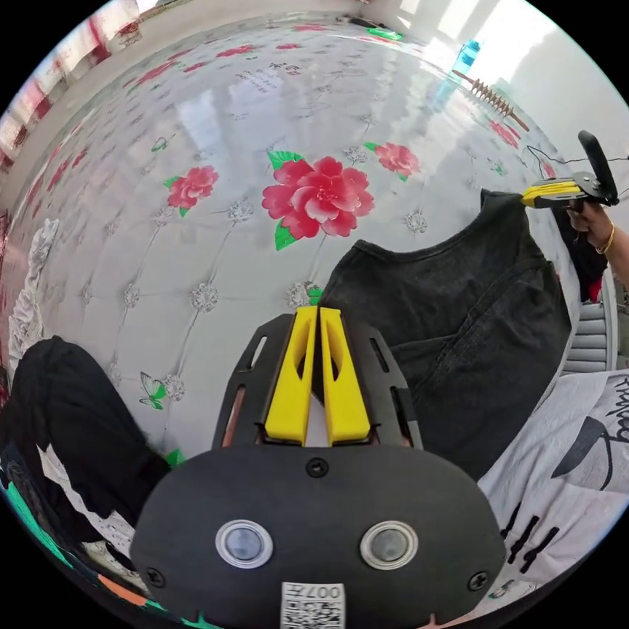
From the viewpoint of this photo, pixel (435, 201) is 26.1 cm away.
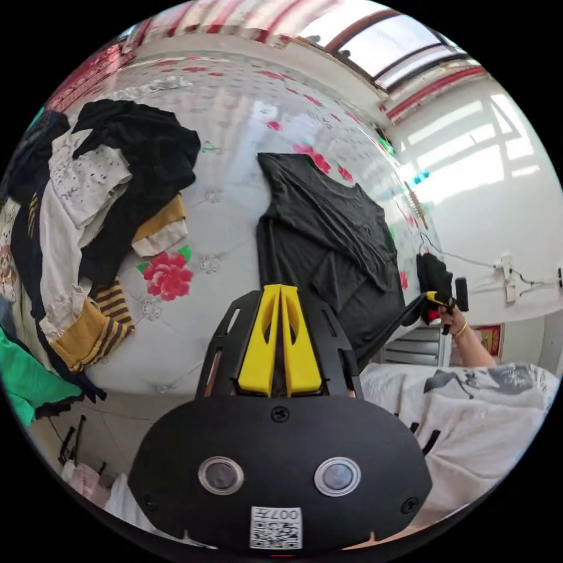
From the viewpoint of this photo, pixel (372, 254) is 47.5 cm away.
